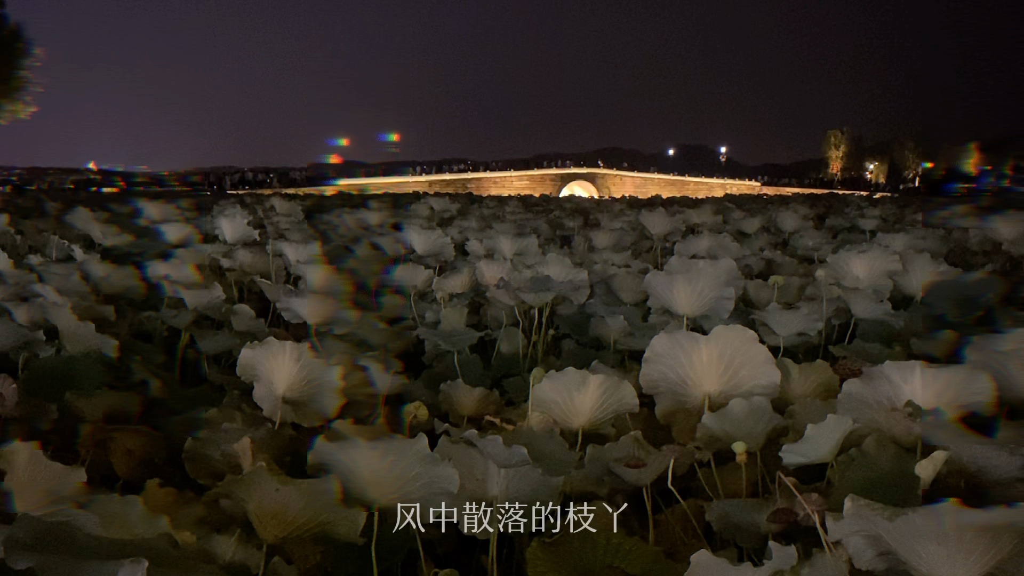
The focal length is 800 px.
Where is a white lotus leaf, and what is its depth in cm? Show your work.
Pixel: (919, 390)
Opposite edges: (839, 402), (994, 388)
Span in the image = √((994 - 839)² + (402 - 388)²) = 156 px
Actual span ≈ 47.0 cm
Distance = focal length · actual span / span in the image = 800 · 47.0 / 156 = 241.0 cm
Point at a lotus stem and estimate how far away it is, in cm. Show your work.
Pixel: (685, 506)
Opposite edges: (669, 461), (708, 550)
Span in the image = √((708 - 669)² + (550 - 461)²) = 97 px
Actual span ≈ 28.6 cm
Distance = focal length · actual span / span in the image = 800 · 28.6 / 97 = 235.9 cm
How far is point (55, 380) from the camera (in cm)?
293.1
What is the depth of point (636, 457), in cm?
227.2
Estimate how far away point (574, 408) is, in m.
2.498
